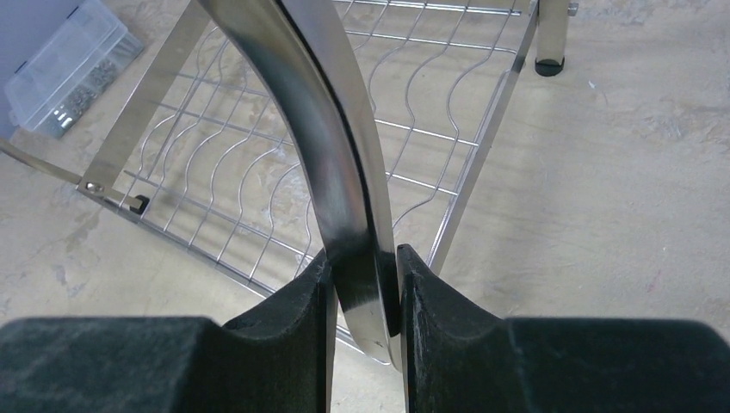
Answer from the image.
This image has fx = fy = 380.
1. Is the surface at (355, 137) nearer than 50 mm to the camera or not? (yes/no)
no
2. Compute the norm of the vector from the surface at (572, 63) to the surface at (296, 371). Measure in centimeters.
approx. 34.5 cm
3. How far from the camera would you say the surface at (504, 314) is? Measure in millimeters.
approx. 270 mm
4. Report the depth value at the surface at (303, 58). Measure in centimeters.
approx. 7.5 cm
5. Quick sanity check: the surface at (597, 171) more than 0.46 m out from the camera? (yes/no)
no
